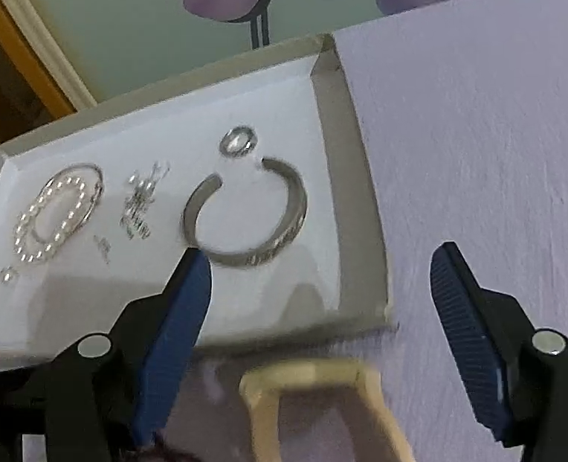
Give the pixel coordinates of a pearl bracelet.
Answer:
[58, 213]

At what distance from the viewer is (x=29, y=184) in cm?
32.8

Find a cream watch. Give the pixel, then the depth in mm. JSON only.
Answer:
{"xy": [333, 454], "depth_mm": 165}

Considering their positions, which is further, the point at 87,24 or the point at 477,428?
the point at 87,24

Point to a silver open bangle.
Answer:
(248, 224)

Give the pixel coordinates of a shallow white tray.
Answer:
(359, 176)

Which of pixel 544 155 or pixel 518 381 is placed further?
pixel 544 155

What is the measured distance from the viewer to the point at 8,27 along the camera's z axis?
0.575 meters

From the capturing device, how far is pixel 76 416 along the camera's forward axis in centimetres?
6.6

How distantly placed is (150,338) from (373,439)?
0.113 m

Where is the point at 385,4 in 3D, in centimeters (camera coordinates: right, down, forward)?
(15.3, -34.0, 62.0)

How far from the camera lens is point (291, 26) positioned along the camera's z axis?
2.124ft

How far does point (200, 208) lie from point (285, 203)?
0.167ft

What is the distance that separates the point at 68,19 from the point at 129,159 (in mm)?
469

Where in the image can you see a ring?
(238, 141)

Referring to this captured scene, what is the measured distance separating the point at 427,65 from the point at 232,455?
0.789 ft

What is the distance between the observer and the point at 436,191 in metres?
0.212

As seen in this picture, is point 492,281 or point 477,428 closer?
point 477,428

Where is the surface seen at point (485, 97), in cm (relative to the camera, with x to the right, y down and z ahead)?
(11.3, -7.2, 23.1)

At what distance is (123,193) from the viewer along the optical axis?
28.5cm

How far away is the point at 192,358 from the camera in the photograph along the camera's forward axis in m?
0.203

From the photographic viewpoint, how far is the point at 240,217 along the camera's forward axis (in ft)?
0.799
